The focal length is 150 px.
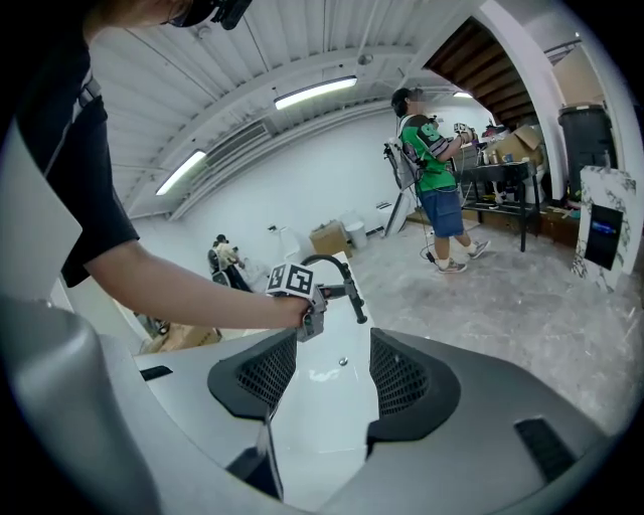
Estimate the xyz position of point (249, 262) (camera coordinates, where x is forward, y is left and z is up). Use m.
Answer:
(3.170, 1.847, -0.110)

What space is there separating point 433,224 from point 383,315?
0.874m

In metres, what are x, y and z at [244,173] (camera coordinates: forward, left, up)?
(2.700, 1.830, 1.752)

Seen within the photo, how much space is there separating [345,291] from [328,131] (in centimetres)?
348.5

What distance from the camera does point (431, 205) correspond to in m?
1.024

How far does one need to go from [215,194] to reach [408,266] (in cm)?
394.8

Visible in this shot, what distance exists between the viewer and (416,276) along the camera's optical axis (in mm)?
1498

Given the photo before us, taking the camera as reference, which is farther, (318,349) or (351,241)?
(351,241)

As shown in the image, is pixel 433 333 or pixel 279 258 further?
pixel 279 258

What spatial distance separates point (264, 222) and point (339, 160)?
6.764 ft

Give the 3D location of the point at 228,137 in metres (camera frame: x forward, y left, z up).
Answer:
(1.732, 1.589, 1.860)

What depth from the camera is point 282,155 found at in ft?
8.833

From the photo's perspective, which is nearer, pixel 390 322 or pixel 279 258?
pixel 390 322

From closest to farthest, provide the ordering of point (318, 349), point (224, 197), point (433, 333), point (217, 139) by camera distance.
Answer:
point (433, 333) < point (318, 349) < point (217, 139) < point (224, 197)

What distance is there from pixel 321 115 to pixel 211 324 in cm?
382.0

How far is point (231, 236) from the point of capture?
3.110 meters

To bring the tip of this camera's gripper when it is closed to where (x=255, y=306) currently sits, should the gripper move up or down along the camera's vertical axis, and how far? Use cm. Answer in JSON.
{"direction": "down", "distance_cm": 3.4}

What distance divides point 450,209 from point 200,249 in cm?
470.2

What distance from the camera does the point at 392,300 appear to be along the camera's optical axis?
1.355m

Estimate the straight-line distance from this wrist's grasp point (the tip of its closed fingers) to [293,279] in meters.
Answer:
0.191

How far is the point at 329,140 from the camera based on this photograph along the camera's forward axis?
267.2 cm

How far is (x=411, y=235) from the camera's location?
2432 mm

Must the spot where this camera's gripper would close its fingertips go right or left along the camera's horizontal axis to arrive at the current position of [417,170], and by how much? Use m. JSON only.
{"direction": "right", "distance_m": 0.622}

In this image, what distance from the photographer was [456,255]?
1.437m

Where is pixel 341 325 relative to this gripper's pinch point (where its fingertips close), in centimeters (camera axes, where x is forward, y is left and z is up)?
(108.8, -9.0, -51.1)

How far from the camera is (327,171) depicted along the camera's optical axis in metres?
2.881

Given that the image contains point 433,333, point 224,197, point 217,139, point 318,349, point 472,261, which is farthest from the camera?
point 224,197
